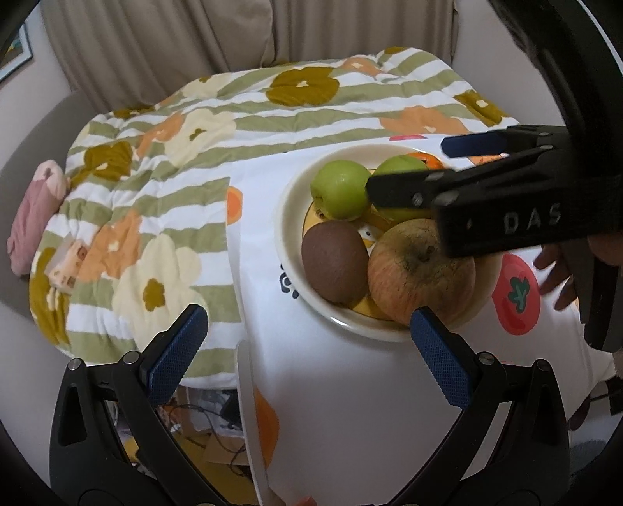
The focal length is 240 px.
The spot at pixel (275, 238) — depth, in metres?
0.182 metres
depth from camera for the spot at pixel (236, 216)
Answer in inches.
9.4 inches
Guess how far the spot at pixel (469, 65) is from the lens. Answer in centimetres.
82.6 centimetres
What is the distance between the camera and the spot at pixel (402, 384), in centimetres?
14.3 centimetres
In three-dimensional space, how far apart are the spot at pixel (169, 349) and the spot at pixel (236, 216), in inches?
7.0 inches
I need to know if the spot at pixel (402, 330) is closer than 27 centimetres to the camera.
Yep
